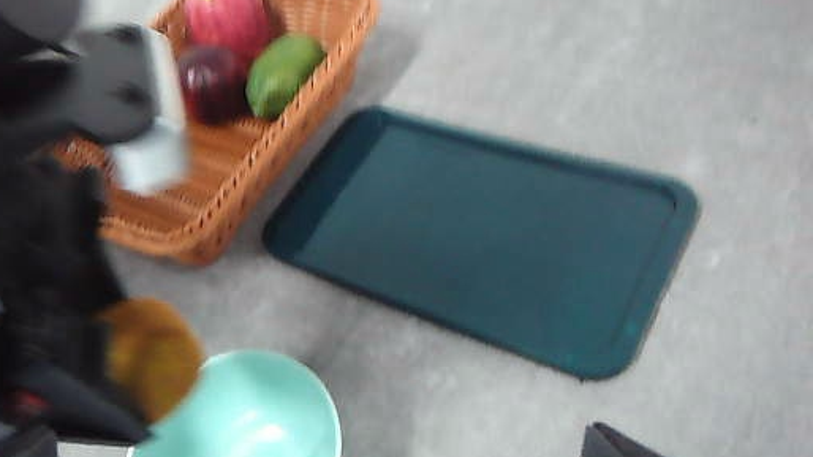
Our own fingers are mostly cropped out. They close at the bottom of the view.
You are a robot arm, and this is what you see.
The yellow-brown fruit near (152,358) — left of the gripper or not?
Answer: yes
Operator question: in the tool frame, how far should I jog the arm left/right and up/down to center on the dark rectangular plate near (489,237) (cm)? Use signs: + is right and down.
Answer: (+11.5, +7.9)
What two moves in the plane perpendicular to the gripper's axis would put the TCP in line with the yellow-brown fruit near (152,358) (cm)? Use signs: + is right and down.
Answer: (-7.1, +6.9)
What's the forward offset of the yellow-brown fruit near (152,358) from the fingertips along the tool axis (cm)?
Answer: 16.5
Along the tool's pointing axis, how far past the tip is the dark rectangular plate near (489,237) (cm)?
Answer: 35.7
